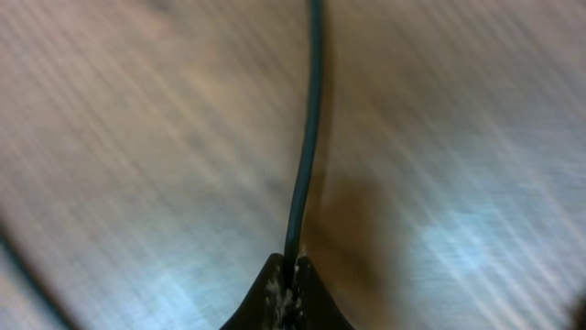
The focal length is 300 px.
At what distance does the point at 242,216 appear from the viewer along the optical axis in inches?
4.13

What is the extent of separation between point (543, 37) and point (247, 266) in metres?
0.119

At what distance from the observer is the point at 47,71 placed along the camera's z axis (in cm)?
11.2

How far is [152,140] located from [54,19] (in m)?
0.060

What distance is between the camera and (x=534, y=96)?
90mm

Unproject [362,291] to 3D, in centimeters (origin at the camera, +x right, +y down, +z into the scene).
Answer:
(2.3, 4.3, 10.1)

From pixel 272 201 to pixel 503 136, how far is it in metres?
0.077

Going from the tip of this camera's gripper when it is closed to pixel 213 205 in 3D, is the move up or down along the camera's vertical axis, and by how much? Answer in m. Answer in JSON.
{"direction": "up", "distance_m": 0.019}

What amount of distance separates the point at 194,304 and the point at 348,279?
0.057 meters

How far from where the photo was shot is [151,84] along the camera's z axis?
0.107 metres

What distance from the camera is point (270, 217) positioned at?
0.104 meters

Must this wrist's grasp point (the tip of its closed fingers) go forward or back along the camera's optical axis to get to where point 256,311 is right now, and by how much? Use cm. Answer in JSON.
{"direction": "back", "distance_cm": 3.5}

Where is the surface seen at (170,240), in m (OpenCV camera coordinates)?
(-0.045, 0.028, 0.109)

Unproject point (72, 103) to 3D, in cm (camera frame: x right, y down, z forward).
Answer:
(-8.4, -2.4, 11.2)

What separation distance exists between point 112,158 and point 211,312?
68 millimetres

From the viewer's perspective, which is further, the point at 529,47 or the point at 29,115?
the point at 29,115

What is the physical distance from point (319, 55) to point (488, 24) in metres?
0.053

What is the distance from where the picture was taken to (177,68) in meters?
0.105

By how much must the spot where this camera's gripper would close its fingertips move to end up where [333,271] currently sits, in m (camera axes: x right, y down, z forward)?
(0.015, 0.003, 0.006)

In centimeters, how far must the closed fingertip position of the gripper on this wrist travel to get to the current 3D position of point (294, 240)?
1.0

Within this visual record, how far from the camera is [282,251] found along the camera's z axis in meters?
0.104

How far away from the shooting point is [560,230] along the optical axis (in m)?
0.091

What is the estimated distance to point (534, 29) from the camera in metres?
0.089

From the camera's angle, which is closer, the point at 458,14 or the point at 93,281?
the point at 458,14
